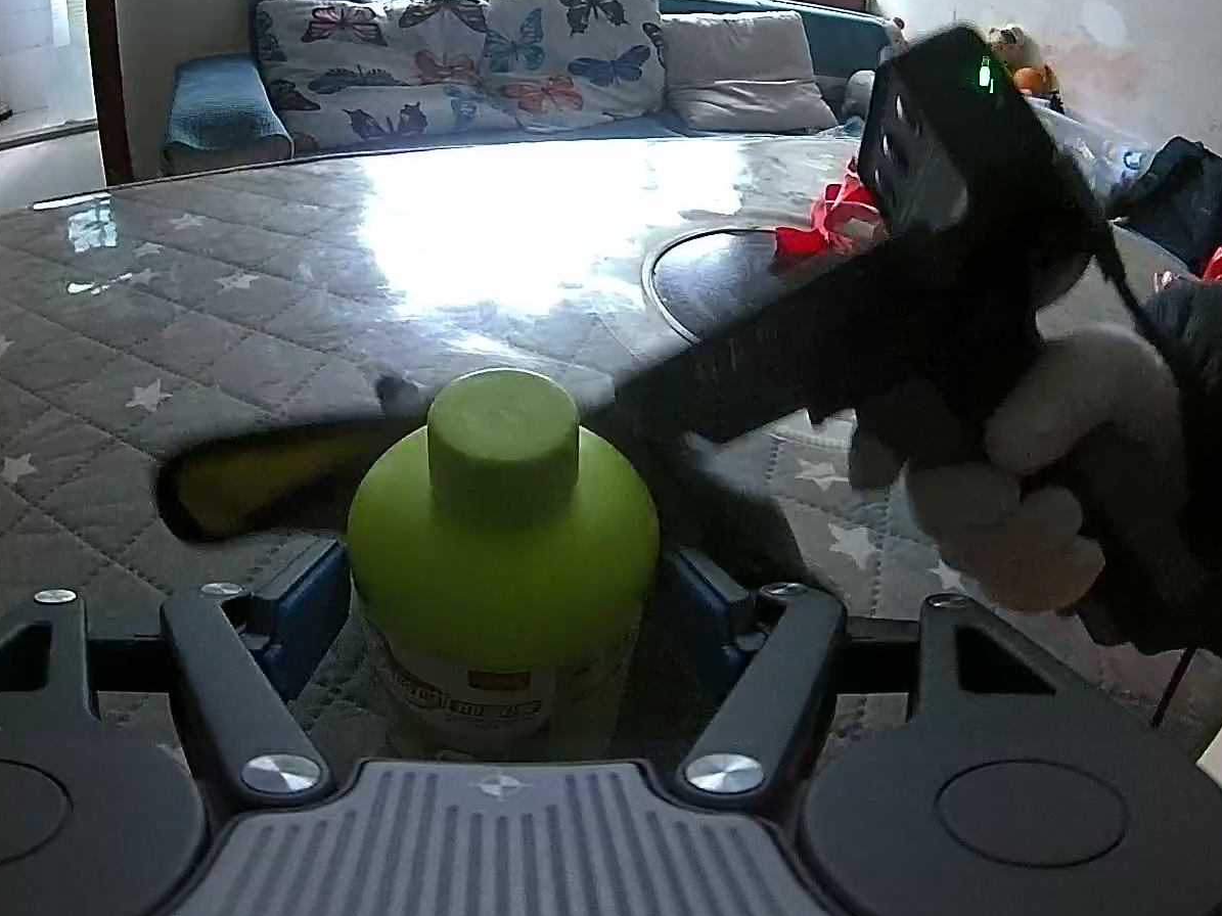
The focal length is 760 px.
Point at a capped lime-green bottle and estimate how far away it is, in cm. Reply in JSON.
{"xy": [501, 573], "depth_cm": 11.2}
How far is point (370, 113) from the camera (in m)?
1.675
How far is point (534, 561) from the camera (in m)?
0.112
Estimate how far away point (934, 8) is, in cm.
223.5
